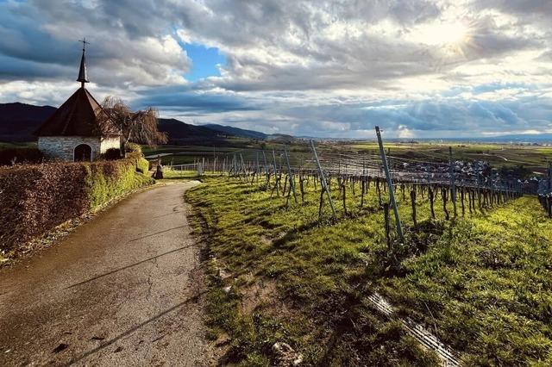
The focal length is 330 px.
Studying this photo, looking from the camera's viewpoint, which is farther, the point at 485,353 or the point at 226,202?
the point at 226,202

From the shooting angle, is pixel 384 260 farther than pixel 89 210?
No

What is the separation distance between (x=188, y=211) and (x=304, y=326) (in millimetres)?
13523

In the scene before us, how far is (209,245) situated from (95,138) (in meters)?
27.7

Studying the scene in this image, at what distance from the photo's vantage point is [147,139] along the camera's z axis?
53750 mm

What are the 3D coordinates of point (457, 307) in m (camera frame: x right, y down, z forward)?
(3.21, 2.19, 5.88)

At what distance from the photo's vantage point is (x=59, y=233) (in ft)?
44.1

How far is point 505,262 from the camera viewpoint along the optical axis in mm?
7652

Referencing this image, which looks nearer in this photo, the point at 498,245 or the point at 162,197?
the point at 498,245

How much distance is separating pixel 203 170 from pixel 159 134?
33.3 ft

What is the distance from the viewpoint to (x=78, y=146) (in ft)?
109

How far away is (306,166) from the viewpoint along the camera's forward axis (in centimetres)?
3325

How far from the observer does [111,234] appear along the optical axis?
13.7 metres

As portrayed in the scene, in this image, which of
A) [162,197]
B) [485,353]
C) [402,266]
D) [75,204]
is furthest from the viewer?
[162,197]

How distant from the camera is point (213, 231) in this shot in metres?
13.5

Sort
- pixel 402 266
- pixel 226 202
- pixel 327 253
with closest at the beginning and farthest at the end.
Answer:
pixel 402 266
pixel 327 253
pixel 226 202

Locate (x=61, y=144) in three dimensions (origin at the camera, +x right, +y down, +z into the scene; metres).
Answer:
(-21.04, -3.85, 32.69)

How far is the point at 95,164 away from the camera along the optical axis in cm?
1842

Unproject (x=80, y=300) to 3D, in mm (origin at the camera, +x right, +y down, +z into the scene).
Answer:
(-4539, 2716, 7738)

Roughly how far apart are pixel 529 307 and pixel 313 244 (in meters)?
5.34

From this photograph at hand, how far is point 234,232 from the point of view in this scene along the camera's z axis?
12617mm

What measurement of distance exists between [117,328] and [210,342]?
1975 mm

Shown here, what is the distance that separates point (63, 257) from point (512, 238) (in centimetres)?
1385
